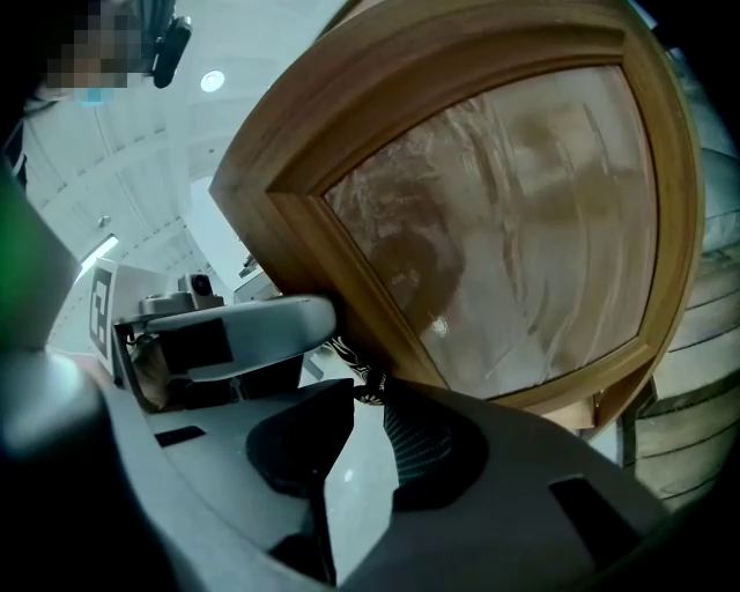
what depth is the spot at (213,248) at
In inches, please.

Looking through the camera, the spot at (213,248) is about 93.2 inches away.

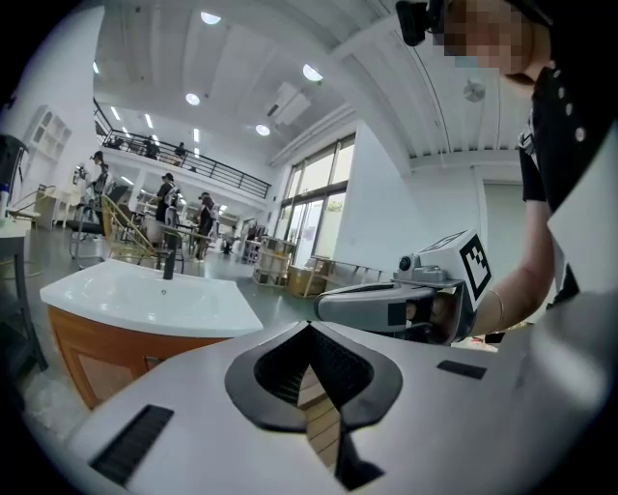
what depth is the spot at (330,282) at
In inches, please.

Looking through the camera, the spot at (330,282) is about 101.1 inches away.

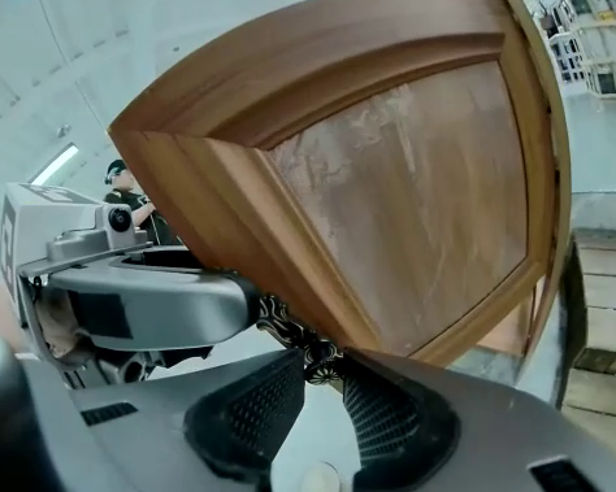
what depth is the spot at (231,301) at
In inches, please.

Looking through the camera, the spot at (231,301) is about 3.5 inches away.

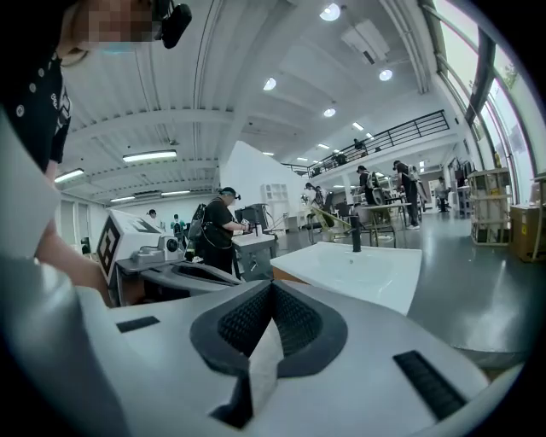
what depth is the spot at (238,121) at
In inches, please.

Looking through the camera, the spot at (238,121) is about 72.1 inches away.

